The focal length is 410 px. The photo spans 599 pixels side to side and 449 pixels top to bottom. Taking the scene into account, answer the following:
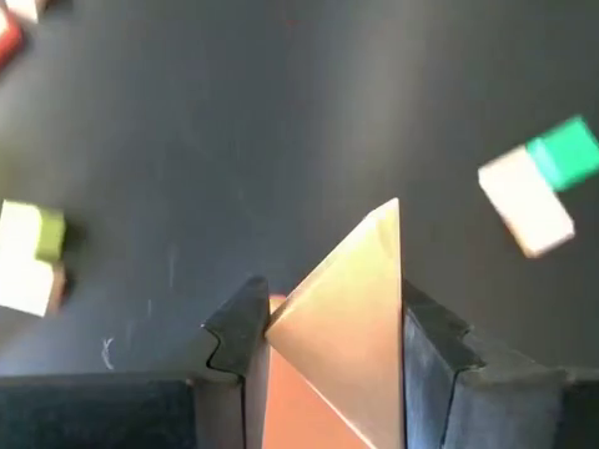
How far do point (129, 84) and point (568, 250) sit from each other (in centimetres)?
33.7

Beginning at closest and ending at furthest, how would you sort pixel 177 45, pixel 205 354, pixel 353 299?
pixel 205 354 → pixel 353 299 → pixel 177 45

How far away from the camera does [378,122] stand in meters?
0.289

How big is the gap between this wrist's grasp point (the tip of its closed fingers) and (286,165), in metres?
0.194

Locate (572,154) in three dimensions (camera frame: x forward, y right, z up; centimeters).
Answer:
(24.6, 16.4, 4.2)

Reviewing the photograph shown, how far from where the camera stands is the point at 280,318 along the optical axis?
0.091 meters

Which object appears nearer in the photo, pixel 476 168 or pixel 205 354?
pixel 205 354

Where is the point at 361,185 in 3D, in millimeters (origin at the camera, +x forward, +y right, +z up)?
(287, 43, 28)

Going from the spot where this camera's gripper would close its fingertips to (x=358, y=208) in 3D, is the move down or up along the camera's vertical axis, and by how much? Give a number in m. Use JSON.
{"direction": "up", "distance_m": 0.031}

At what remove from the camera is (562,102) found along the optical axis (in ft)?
0.919

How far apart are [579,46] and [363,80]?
5.85 inches

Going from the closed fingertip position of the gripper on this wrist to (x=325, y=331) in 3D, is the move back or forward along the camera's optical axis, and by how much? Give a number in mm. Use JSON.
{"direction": "back", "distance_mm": 20}

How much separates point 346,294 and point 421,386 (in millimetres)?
24

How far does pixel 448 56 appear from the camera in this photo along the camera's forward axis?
0.289m

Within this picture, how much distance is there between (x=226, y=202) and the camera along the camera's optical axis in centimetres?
29.4

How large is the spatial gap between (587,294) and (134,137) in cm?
33.7

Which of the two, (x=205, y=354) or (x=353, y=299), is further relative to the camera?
(x=353, y=299)

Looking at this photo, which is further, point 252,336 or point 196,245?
point 196,245

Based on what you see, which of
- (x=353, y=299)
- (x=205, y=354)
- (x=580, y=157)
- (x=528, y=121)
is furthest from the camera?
(x=528, y=121)

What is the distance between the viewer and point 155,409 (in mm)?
34

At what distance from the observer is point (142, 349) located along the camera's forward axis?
0.290 m

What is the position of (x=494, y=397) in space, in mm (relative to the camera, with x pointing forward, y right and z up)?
(55, 27, -24)

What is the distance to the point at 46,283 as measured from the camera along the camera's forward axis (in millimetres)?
289

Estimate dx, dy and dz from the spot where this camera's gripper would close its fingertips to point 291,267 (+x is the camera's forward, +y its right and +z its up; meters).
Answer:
(0.177, -0.013, -0.010)

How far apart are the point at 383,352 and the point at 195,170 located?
0.239m

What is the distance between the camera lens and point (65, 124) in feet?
1.013

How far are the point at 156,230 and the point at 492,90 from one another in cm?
25.9
